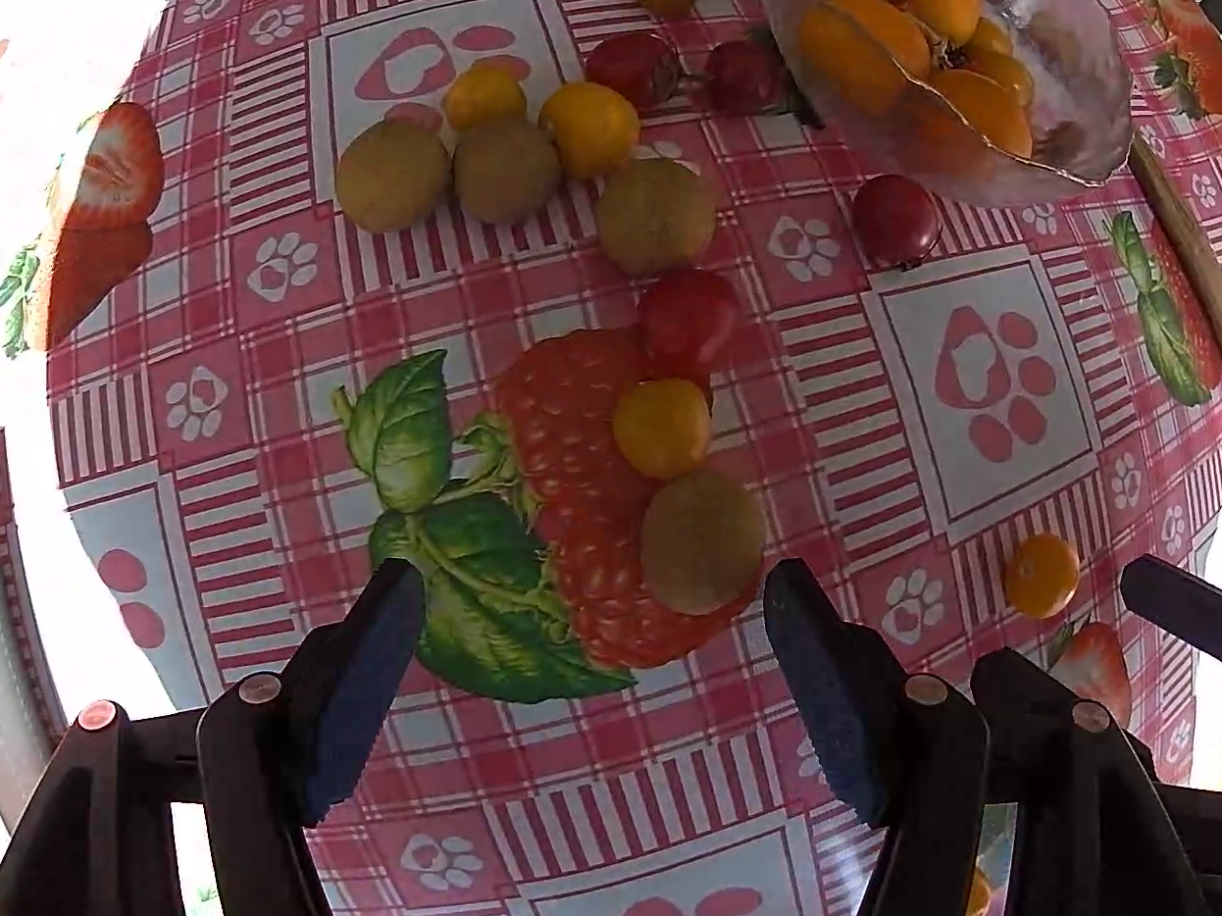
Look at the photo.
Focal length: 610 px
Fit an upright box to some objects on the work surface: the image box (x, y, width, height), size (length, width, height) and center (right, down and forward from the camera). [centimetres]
- brown kiwi fruit: [335, 121, 116, 112]; [2.5, 2.1, 2.4]; [-4.8, -6.0, 12.1] cm
- red tomato: [638, 268, 102, 120]; [2.2, 1.9, 1.7]; [1.5, -2.7, 12.7] cm
- brown kiwi fruit: [453, 117, 109, 108]; [2.3, 2.1, 2.0]; [-2.3, -6.2, 12.5] cm
- red tomato: [850, 175, 91, 94]; [2.3, 1.7, 2.0]; [7.0, -5.7, 13.4] cm

